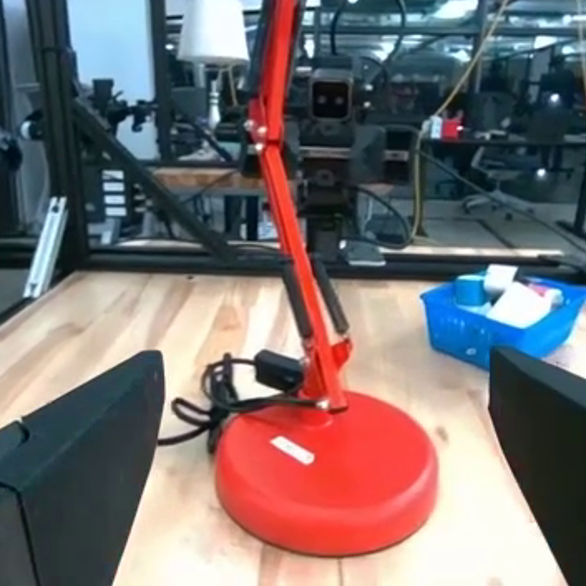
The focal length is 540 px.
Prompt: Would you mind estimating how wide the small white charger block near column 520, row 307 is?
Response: About 39 mm

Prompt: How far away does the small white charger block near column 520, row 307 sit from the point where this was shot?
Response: About 497 mm

